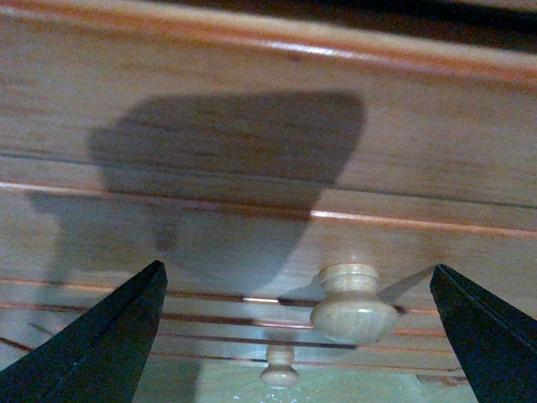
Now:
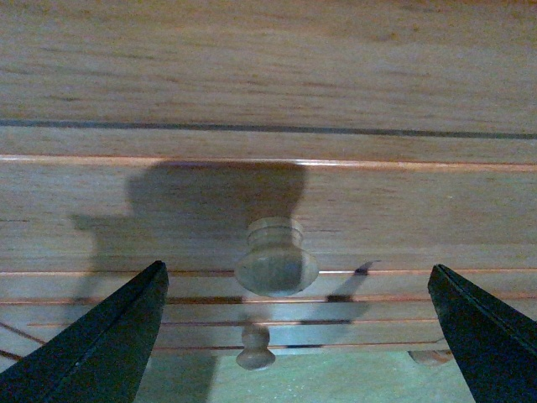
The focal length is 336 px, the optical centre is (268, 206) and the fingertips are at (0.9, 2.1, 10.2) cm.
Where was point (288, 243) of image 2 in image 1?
[369, 292]
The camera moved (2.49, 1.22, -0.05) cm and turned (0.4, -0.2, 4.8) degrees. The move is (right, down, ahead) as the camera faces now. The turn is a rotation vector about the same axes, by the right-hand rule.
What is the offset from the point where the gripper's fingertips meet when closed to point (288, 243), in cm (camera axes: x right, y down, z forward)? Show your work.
Match in image 1: (369, 292)
Lens distortion: small
Without the rotation = (369, 292) rotated by (-0.4, 0.2, -4.8) degrees = (377, 286)
Parallax in x = 377 - 288 = 89 px
Pixels from centre = 377 - 268 = 109 px
Depth = (focal length * move right - pixels from centre * move ahead) / parallax = (336 * 2.49 - 109 * (-0.05)) / 89 = (836.64 - (-5.45)) / 89 = 842.09 / 89 = 9.5 cm
Right of the camera = (x - centre x) * depth / focal length = (288 - 268) * 9.5 / 336 = 0.6 cm
Down from the camera = (y - centre y) * depth / focal length = (243 - 206) * 9.5 / 336 = 1.0 cm
Offset = (right, down, depth) - fingertips = (0.6, 1.0, 9.5) - (0.9, 2.1, 10.2) = (-0.3, -1.1, -0.7) cm
Between the fingers? maybe
